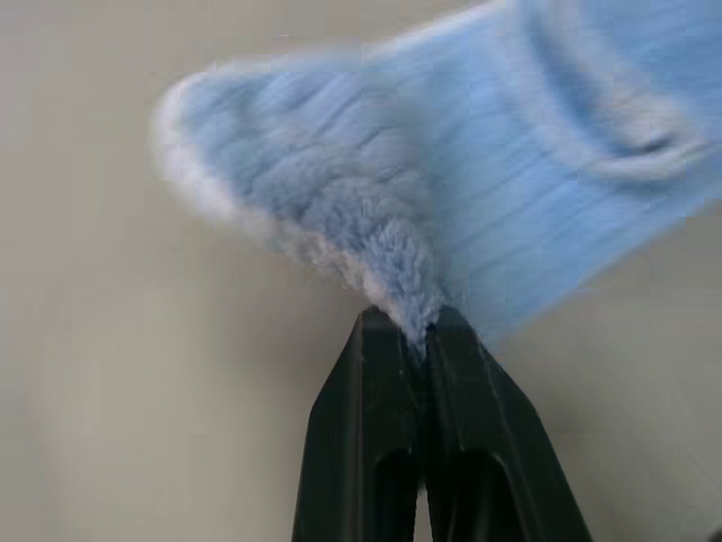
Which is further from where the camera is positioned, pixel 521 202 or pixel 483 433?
pixel 521 202

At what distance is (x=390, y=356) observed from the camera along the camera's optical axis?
70 mm

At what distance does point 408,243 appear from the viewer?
8.4 cm

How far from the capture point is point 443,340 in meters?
0.07

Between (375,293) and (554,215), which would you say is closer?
(375,293)

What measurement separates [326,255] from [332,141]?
33mm

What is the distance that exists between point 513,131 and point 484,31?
3.9 centimetres

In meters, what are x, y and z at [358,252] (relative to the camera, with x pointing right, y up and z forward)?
(0.000, 0.004, 0.081)

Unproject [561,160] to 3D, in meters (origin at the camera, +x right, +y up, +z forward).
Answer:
(0.063, 0.035, 0.138)

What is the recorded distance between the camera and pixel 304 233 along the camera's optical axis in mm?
83

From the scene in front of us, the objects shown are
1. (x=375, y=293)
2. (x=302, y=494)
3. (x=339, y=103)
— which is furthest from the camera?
(x=339, y=103)

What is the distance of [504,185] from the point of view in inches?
5.23

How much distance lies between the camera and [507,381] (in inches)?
2.70

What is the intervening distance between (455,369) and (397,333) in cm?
1.1

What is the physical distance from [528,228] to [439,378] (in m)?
0.08

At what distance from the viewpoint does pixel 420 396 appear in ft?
0.24

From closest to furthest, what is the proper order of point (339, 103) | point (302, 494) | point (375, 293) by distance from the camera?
point (302, 494) < point (375, 293) < point (339, 103)

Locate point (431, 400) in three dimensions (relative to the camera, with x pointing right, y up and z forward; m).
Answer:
(0.011, -0.020, 0.069)

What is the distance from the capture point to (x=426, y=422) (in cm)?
7.1

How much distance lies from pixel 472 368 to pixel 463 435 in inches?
0.47

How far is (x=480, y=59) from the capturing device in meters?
0.15

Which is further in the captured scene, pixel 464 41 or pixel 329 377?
pixel 464 41
